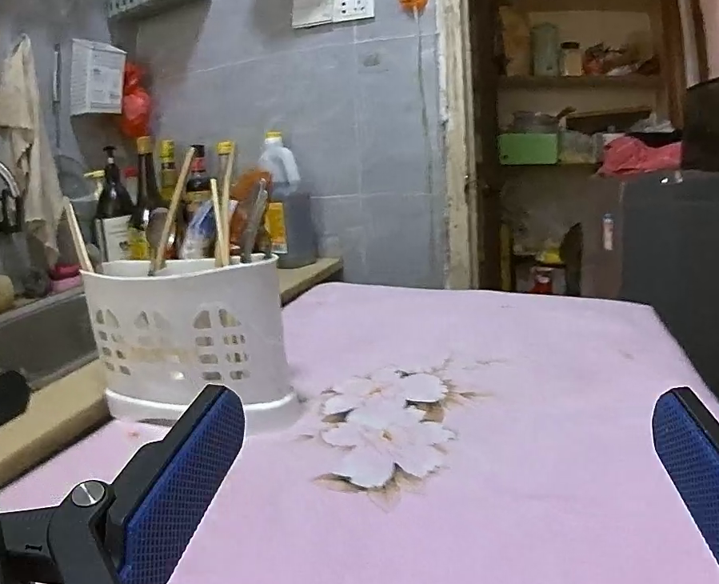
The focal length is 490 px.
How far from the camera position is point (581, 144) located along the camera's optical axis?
1831 mm

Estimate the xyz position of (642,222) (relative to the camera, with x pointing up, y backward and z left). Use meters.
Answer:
(0.164, -1.066, -0.696)

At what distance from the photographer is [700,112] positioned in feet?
4.07

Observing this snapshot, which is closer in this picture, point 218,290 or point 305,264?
point 218,290

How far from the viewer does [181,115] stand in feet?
3.35

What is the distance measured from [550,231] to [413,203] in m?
1.35

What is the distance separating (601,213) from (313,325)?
103.8 centimetres

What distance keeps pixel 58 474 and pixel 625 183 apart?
1221 mm

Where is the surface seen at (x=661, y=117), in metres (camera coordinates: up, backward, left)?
(0.728, -1.690, -1.251)

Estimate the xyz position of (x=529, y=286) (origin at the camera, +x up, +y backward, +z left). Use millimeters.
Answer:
(15, -1849, -660)

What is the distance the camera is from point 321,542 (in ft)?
0.80

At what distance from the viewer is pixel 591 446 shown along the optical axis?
29.5cm

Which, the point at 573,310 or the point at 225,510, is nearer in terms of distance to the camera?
the point at 225,510

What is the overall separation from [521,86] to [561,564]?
2.07 m

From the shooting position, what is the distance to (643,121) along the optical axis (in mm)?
1723

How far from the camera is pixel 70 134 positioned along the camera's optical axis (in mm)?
886

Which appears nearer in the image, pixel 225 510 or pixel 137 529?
pixel 137 529

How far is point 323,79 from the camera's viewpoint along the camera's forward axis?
88.8 centimetres

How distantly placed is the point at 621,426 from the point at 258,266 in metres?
0.28

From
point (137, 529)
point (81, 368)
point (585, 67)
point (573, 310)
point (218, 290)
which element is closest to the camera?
point (137, 529)

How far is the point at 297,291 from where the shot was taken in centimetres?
79.2

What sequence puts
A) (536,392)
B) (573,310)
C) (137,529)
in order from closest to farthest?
(137,529)
(536,392)
(573,310)

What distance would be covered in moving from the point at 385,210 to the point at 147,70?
690mm
